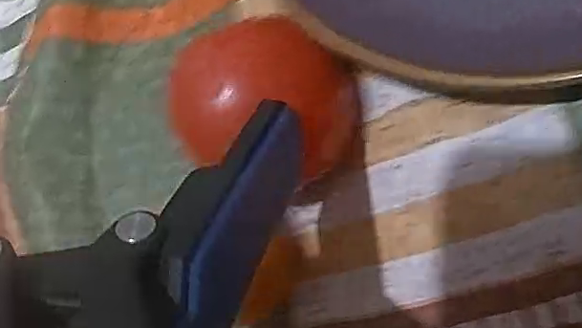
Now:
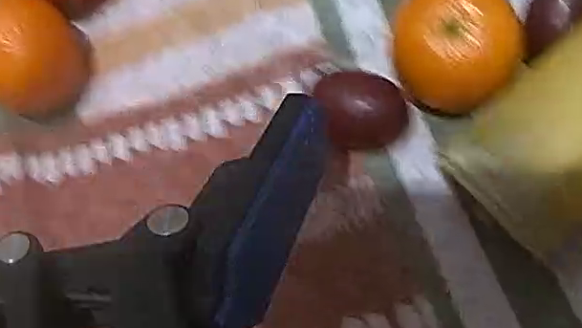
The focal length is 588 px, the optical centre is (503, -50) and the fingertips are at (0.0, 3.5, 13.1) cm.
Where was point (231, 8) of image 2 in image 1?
[488, 206]
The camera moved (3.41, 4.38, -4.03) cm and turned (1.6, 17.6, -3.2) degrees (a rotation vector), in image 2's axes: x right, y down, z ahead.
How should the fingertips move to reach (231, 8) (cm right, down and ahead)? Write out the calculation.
Same point in image 1: (488, 206)
Lens distortion: noticeable, but triangulation still works here
Corrected for the turn = (488, 206) rotated by (-1.6, -17.6, 3.2) degrees = (282, 236)
Parallax in y = 236 - 8 = 228 px
Pixels from centre = 236 - (-50) = 286 px
Depth = (focal length * move down - pixels from centre * move ahead) / parallax = (588 * 4.38 - 286 * (-4.03)) / 228 = (2575.44 - (-1152.58)) / 228 = 3728.02 / 228 = 16.4 cm
Right of the camera: about -8.2 cm
Down from the camera: about 1.7 cm
From the fingertips = (right, down, depth) - fingertips = (-8.2, 1.7, 16.4) - (0.0, 3.5, 13.1) = (-8.2, -1.8, 3.3) cm
If I closed now, would that point be between the fingertips? no
